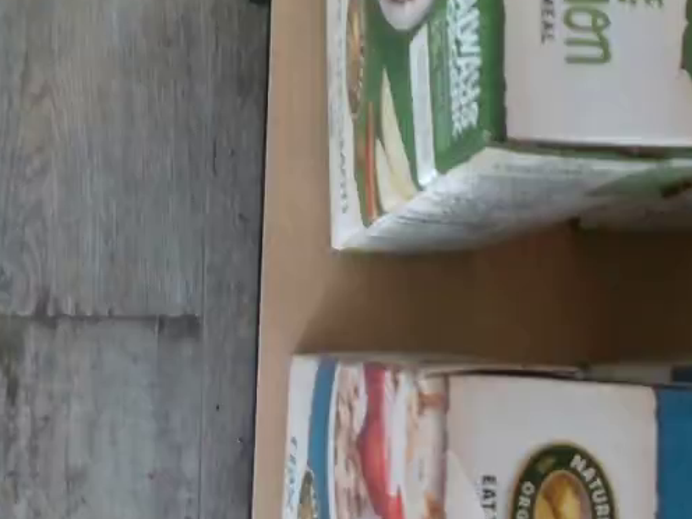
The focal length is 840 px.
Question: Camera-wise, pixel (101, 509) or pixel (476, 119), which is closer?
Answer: Pixel (476, 119).

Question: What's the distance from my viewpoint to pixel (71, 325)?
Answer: 42.4 centimeters.

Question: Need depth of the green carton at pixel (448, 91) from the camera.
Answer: 18.7 centimeters.

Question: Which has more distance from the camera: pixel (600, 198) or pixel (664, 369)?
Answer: Pixel (664, 369).

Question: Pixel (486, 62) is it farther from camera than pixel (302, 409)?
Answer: No.

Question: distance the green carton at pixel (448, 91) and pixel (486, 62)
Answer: 1.8 centimeters.

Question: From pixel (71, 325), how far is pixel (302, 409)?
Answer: 17.5 centimeters.

